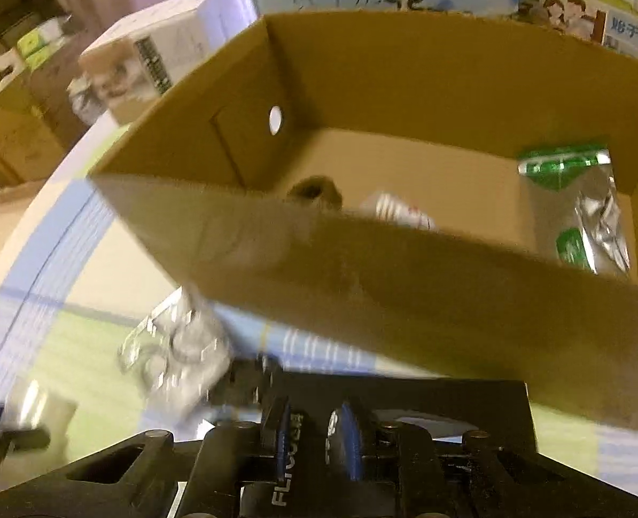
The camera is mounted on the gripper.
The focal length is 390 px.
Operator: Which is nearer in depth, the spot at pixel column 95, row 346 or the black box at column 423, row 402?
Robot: The black box at column 423, row 402 is nearer.
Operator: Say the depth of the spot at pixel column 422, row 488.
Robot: Estimated at 6.2 cm.
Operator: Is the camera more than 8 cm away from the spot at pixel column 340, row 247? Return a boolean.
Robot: true
